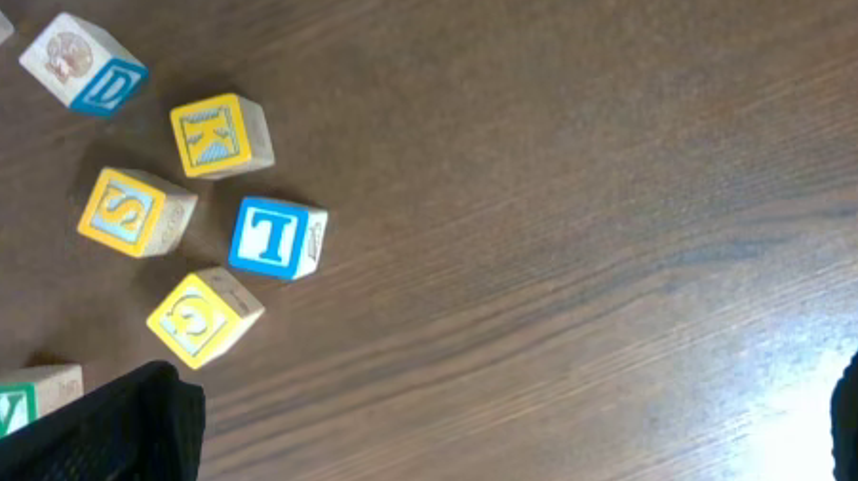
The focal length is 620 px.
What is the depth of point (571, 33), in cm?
29.8
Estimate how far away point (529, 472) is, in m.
0.288
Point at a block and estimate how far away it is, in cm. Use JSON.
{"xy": [92, 73], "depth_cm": 26.6}
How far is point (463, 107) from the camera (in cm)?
29.6
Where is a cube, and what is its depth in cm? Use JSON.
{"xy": [137, 211], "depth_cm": 26.4}
